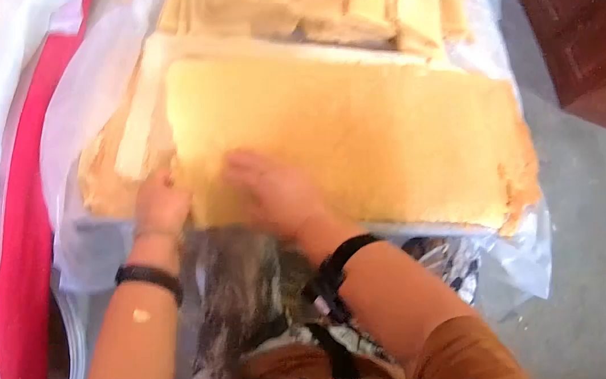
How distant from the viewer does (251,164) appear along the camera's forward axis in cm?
46.8

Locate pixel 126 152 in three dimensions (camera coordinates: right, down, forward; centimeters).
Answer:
(-27.3, -6.6, 50.0)

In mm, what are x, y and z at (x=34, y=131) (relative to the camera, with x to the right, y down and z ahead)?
(-393, -104, 408)

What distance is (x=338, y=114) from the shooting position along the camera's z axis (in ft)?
1.80

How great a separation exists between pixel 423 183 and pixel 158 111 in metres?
0.44

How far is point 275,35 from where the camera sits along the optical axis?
23.06 inches

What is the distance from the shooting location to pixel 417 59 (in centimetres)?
60.3

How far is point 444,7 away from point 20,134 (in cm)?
81.6

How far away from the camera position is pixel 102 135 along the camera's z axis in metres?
0.51

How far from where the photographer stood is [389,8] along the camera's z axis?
0.55m

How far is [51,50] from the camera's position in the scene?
0.45m

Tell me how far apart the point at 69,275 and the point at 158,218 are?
18.3 centimetres

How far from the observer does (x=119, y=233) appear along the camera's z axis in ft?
1.66

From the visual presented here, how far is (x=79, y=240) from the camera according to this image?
17.80 inches

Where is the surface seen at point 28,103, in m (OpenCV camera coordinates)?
(-0.413, -0.153, 0.411)

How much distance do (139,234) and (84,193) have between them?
0.646ft

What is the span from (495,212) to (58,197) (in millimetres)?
683

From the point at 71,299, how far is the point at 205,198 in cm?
37.2
